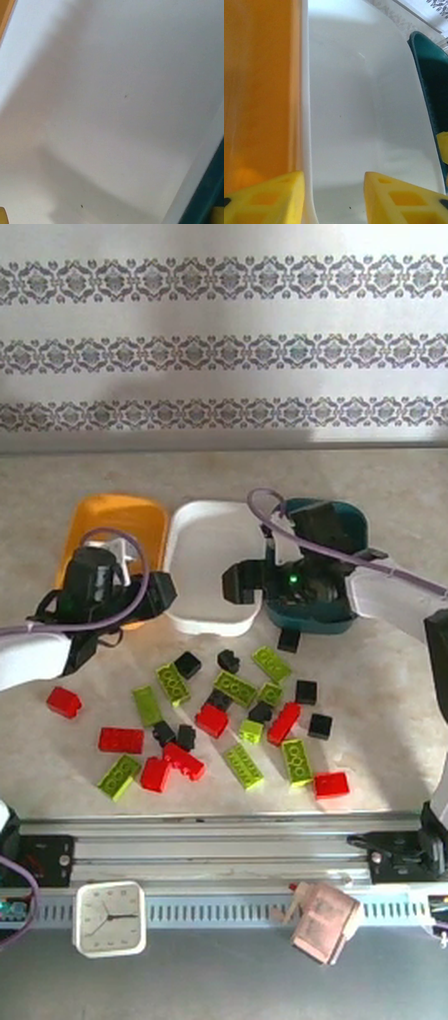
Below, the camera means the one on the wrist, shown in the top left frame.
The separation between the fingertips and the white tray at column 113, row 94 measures 11 cm.
